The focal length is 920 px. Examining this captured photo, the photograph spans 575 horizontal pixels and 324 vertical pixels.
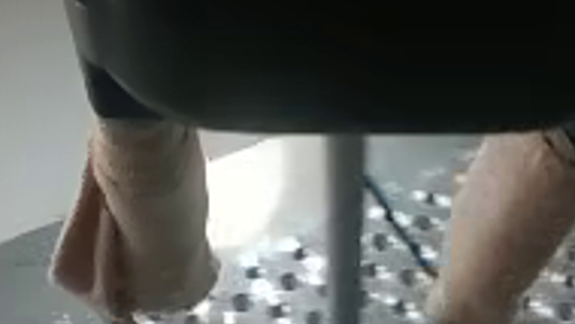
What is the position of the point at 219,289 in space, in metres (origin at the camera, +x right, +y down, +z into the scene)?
(-0.025, 0.047, 0.339)

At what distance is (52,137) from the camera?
4.611ft

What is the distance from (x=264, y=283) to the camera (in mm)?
340

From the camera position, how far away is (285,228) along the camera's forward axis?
0.36m

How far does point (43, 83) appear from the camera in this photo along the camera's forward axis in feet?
4.90

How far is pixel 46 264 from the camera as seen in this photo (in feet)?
1.15

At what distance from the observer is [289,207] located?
1.205ft

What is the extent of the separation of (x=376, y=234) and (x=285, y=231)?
35mm

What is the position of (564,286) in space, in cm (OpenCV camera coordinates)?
(10.1, 4.5, 33.5)

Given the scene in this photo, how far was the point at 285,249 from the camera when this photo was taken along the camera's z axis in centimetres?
35.2

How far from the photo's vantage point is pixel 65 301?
0.34 m

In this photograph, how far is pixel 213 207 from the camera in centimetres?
36.9

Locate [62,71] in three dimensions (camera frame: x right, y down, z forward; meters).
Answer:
(-0.370, -0.148, 1.519)
